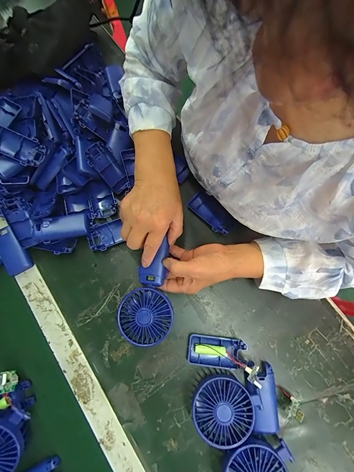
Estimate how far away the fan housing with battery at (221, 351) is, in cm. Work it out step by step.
Endpoints: (187, 355), (247, 362)
Real size ≈ 10.2 cm
Size in pixels = √((247 - 187)² + (362 - 355)²) = 60 px
Focal length ≈ 230 px
Depth = focal length × real size / size in pixels = 230 × 10.2 / 60 = 39.1 cm
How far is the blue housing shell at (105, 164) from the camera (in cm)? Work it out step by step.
Endpoints: (89, 146), (126, 189)
Real size ≈ 10.9 cm
Size in pixels = √((126 - 89)² + (189 - 146)²) = 57 px
Depth = focal length × real size / size in pixels = 230 × 10.9 / 57 = 44.0 cm
